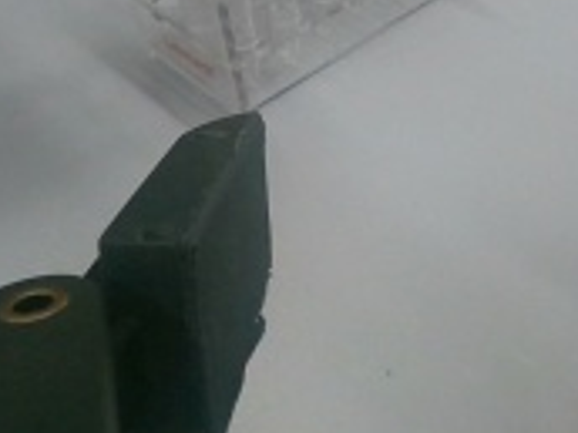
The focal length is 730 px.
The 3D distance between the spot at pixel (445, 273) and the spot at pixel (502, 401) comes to 53mm.
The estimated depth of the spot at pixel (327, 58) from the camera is 349mm.
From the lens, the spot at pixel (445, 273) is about 263mm away.
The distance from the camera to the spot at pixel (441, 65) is 341mm.
